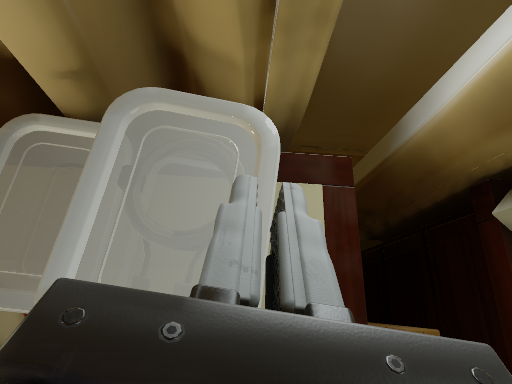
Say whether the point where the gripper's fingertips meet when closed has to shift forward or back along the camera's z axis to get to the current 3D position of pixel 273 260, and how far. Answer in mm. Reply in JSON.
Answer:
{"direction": "back", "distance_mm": 27}

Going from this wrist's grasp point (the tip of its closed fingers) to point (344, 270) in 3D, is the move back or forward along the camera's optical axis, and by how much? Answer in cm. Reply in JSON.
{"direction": "forward", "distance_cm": 12.1}

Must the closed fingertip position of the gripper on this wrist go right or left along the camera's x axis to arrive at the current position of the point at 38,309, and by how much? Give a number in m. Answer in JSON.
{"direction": "left", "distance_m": 0.043}

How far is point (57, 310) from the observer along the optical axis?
0.186 feet

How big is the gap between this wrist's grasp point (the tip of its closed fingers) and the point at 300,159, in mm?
164

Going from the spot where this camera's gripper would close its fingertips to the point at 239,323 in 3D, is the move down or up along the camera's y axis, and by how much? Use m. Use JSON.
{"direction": "down", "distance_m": 0.020}

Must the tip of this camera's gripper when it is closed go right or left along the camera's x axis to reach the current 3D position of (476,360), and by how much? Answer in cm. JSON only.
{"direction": "right", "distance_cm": 4.2}

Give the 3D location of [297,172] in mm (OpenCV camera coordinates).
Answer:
(40, -19, 303)

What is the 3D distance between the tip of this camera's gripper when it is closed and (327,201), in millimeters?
156

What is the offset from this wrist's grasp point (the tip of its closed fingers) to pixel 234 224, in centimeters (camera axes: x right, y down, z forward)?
(-1.2, 0.5, -4.6)

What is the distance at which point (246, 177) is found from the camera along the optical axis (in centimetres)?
14.2

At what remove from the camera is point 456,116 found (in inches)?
11.56

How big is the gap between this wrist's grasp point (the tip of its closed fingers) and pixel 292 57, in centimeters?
16.7

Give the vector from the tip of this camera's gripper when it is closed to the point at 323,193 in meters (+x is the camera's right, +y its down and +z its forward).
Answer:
(0.061, -0.004, 0.145)

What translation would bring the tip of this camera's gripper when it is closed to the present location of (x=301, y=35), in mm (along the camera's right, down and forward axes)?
(32, -130, 94)

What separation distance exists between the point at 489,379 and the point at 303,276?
4.6cm

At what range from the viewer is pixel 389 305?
0.52 metres

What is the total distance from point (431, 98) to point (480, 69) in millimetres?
74

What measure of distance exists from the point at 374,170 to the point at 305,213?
0.36m

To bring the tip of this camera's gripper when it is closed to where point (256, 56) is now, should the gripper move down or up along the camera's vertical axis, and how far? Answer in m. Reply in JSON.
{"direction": "up", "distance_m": 0.124}
